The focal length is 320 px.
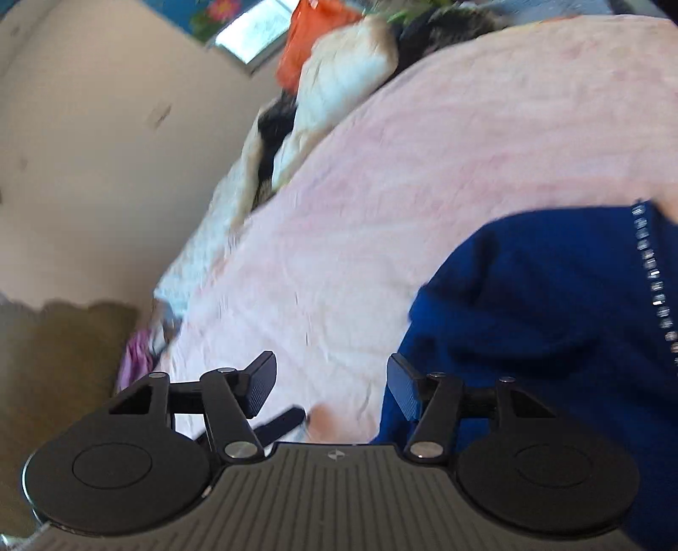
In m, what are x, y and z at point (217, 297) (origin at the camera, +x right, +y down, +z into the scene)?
(-0.230, 0.026, 0.583)

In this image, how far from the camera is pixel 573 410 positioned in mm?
102

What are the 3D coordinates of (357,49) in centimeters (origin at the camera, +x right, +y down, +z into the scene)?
(4.6, -49.0, 53.0)

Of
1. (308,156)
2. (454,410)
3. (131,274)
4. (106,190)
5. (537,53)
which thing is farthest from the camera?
(131,274)

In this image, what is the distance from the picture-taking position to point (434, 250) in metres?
0.228

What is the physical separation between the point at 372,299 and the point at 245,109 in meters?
1.996

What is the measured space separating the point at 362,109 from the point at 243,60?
1.698 m

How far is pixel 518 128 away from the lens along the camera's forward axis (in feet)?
0.742

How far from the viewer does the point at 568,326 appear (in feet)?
0.398

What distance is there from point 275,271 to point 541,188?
322 millimetres

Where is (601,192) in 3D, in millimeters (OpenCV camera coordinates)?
(168, -58, 142)

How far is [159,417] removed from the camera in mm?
63

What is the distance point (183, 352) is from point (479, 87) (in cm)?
60.0

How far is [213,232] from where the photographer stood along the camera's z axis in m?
0.881

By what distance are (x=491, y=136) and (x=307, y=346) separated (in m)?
0.259

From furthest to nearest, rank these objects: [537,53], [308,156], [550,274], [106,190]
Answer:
[106,190]
[308,156]
[537,53]
[550,274]

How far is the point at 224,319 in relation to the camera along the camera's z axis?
1.468 ft

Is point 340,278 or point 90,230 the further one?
point 90,230

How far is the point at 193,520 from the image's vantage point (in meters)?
0.036

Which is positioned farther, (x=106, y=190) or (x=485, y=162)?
(x=106, y=190)

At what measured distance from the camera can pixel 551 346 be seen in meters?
0.123

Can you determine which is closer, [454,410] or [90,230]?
[454,410]

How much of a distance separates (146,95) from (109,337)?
1520 mm
